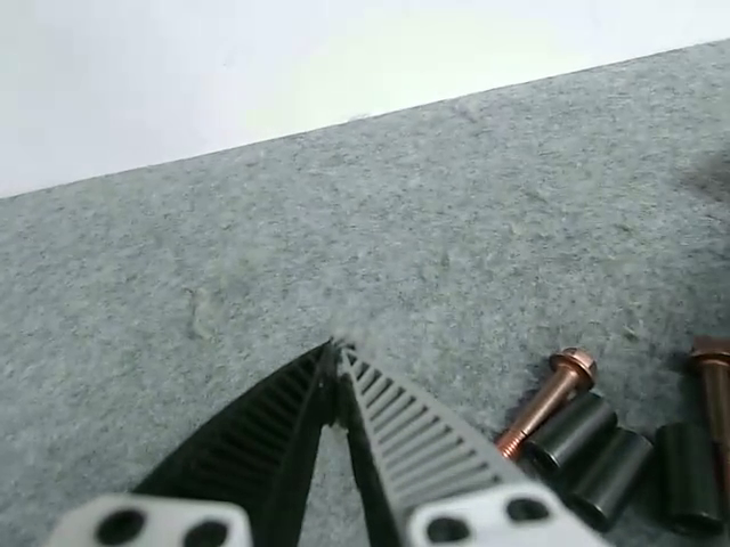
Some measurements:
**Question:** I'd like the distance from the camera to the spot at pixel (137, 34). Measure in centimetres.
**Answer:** 37.9 cm.

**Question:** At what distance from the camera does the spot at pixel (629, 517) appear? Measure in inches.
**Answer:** 7.0 in.

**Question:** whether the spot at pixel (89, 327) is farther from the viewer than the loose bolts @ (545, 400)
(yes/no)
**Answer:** Yes.

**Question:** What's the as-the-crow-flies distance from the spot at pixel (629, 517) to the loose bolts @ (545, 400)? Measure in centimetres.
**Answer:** 4.8 cm.

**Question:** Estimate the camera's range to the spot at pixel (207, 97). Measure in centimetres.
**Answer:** 41.4 cm.

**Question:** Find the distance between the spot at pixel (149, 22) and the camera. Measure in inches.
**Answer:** 14.8 in.

